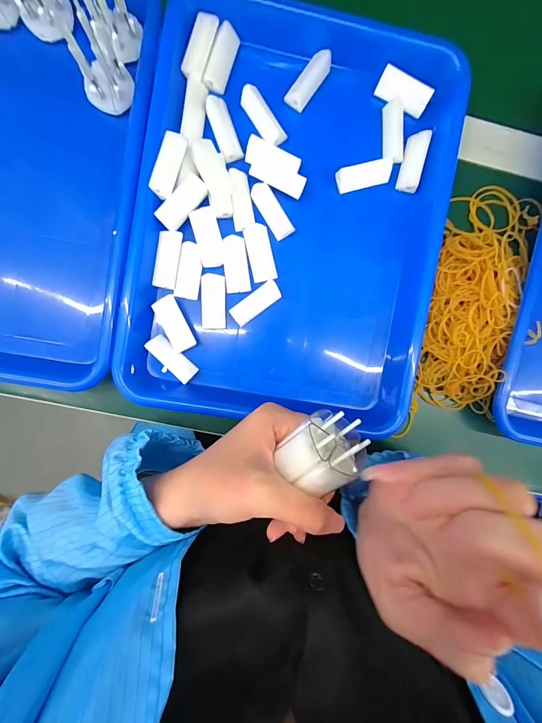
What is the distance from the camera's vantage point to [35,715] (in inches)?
5.73

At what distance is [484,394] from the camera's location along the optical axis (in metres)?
0.285

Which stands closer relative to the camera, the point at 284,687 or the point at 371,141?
the point at 284,687

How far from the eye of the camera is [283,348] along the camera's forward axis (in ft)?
0.910

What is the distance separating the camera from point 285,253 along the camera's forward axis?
27.0cm

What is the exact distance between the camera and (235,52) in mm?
255

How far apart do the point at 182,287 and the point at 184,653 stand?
9.21 inches

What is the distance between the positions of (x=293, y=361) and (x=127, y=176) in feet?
0.655

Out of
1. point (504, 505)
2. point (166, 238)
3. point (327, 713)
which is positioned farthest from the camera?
point (166, 238)

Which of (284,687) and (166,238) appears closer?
(284,687)

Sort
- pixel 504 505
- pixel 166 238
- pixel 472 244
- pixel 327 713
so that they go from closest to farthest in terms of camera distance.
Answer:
pixel 504 505 < pixel 327 713 < pixel 166 238 < pixel 472 244

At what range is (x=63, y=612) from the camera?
0.648 feet

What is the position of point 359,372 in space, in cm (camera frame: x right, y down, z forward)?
(8.2, 1.0, 28.3)

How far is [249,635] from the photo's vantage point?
15.7 centimetres

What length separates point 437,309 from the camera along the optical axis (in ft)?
0.898

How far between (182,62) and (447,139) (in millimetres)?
224

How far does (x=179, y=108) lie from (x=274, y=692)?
1.256ft

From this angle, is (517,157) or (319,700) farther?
(517,157)

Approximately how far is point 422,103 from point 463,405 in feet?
0.893

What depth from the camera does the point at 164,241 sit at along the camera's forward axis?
0.828 feet

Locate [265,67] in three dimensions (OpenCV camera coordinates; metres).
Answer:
(-0.005, -0.252, 0.262)

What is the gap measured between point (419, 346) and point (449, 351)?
0.038 metres

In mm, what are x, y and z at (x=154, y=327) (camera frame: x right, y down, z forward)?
(-101, -29, 264)
